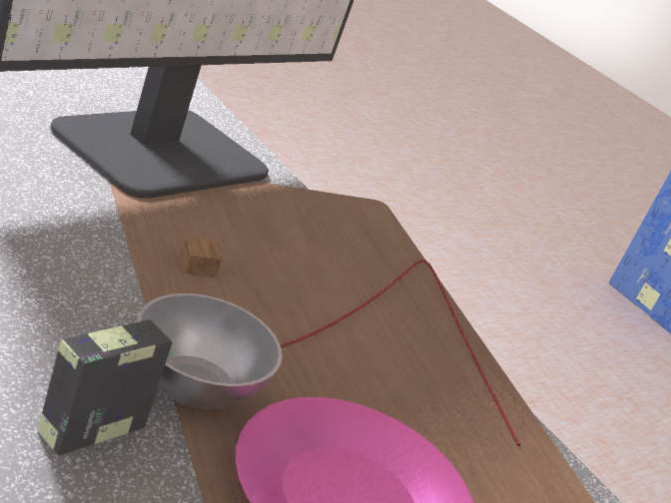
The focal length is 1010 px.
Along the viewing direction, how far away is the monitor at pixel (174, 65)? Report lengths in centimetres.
Around 110.5cm.
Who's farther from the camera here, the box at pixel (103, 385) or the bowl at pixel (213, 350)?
It's the bowl.
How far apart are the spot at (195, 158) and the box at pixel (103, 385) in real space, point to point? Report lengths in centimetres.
Looks like 51.4cm.
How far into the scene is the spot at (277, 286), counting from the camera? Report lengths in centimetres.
100.6cm from the camera.
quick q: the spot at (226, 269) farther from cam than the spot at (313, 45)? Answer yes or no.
No
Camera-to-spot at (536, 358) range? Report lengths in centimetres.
Around 277.8cm.
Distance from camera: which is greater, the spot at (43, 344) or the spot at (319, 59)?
My answer is the spot at (319, 59).
